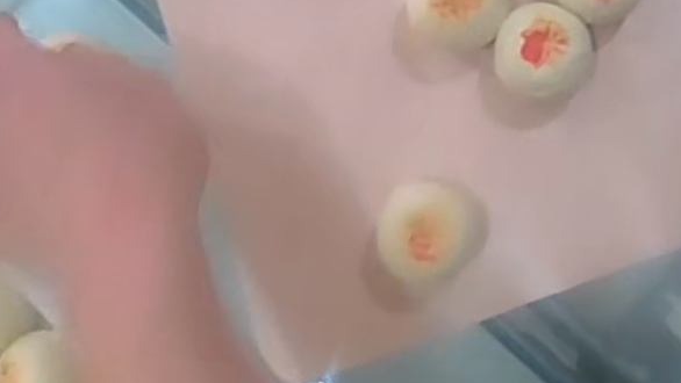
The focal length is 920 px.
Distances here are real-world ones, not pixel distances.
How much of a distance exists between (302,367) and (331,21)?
0.178m

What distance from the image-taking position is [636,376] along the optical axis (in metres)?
0.448

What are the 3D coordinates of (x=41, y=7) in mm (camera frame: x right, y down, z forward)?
(-158, -100, 515)

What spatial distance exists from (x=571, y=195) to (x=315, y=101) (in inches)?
5.62

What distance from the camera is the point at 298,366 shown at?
461mm

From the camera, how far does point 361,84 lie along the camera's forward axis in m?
0.488

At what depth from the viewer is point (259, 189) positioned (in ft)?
1.564

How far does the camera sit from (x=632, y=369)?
17.65 inches

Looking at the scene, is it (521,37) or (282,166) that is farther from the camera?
(282,166)

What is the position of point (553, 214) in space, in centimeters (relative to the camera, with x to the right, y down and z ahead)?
(10.8, 1.2, 45.9)

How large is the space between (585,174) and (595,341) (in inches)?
3.28

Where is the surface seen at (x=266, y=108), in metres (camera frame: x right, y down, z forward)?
(-0.038, -0.044, 0.492)

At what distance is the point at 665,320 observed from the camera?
44.4 centimetres

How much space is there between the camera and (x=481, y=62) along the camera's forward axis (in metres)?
0.465

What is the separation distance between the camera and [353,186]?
0.477 m

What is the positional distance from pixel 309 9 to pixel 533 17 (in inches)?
4.97

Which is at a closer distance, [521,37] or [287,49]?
[521,37]

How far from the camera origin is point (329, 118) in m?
0.488

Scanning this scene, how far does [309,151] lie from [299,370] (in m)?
0.109
